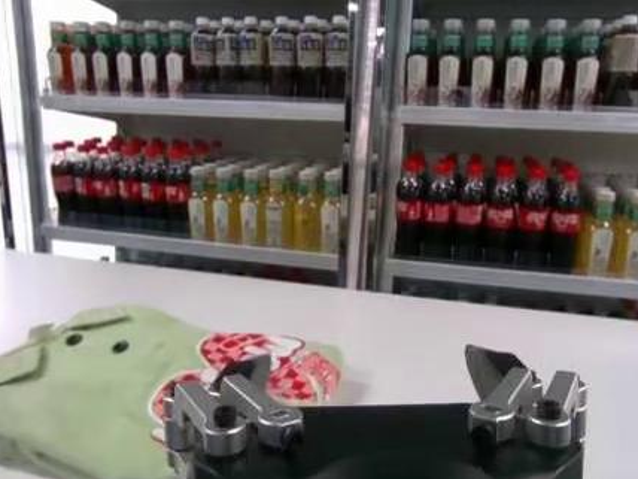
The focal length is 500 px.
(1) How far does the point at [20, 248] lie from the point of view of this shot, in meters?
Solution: 2.386 m
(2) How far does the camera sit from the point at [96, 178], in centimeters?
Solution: 139.4 cm
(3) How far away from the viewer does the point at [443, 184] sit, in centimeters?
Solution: 113.1 cm
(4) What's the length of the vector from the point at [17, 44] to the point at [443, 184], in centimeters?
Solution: 193.7 cm
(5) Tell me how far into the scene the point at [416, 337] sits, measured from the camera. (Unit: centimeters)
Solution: 56.6 cm
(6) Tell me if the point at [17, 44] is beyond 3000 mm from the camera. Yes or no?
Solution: No
